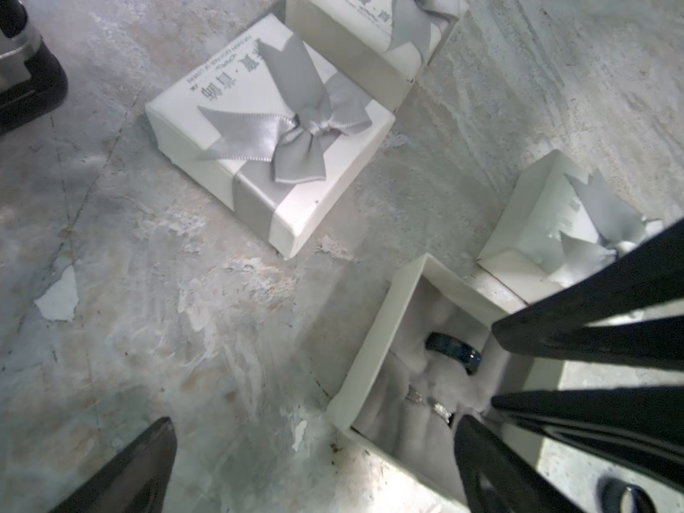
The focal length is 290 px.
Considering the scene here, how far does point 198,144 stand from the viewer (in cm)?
10.2

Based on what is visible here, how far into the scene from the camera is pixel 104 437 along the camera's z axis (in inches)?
3.93

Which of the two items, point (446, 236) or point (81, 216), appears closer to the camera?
point (81, 216)

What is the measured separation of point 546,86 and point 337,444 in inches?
10.56

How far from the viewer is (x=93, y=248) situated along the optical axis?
0.379 ft

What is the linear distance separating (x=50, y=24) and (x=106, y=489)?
0.670ft

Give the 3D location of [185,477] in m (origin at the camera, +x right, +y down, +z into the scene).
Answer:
(-0.061, 0.080, 0.104)

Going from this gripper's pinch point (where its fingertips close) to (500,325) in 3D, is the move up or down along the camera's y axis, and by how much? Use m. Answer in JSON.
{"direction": "up", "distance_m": 0.030}

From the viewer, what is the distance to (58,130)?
0.124 metres

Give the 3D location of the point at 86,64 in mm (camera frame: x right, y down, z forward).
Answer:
(-131, -92, 136)

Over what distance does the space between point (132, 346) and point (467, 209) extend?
0.185 meters

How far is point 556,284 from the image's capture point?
15.2 centimetres

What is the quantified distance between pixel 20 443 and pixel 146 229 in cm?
8.6

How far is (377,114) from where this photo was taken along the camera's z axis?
0.130 metres

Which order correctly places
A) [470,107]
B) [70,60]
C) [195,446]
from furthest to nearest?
[470,107], [70,60], [195,446]

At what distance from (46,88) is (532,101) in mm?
286

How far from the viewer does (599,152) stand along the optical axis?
0.224 m

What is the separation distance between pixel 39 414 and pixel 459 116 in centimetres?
25.7

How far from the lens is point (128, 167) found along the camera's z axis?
0.423ft

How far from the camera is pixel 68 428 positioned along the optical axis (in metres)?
0.097

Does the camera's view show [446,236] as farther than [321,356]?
Yes

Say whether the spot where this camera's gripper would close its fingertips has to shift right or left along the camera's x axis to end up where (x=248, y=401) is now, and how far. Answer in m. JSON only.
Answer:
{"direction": "left", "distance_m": 0.031}

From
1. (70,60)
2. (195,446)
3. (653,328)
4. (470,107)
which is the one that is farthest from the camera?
(470,107)

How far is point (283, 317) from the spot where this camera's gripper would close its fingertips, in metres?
0.049

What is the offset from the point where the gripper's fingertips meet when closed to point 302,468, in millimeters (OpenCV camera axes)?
(-8, 30, 23)

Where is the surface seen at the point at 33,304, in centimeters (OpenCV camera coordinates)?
(-12.4, 1.8, 10.4)

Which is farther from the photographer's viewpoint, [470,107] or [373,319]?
[470,107]
